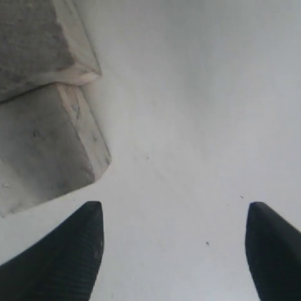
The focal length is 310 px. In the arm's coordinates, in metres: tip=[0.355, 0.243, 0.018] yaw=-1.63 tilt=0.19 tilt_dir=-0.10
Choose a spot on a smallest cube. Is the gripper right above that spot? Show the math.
Smallest cube: at (37, 147)
Going straight down, the gripper lands at: (171, 190)
Error right in the image ~ -0.046 m
Error up in the image ~ 0.029 m
Image right, in the arm's axes = (cos(yaw), sin(yaw)) = (cos(-1.63), sin(-1.63)) = (-0.059, -0.998)
Image up, in the arm's axes = (-sin(yaw), cos(yaw)) = (0.998, -0.059)
Move = error right * image right + error up * image up = -0.046 * (-0.059, -0.998) + 0.029 * (0.998, -0.059) = (0.032, 0.044) m
Goal = tip + move = (0.355, 0.243) + (0.032, 0.044) = (0.387, 0.287) m
Length of the move = sqrt(0.032**2 + 0.044**2) = 0.054 m
Lined up (within 0.02 m)? 0.054 >= 0.02, so no
